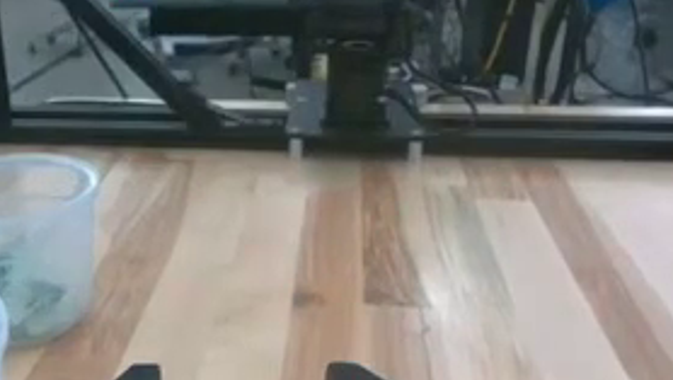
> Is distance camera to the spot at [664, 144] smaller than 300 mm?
No
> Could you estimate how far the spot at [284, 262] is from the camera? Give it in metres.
Roughly 0.537 m
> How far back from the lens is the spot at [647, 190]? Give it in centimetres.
Roughly 69.7 cm
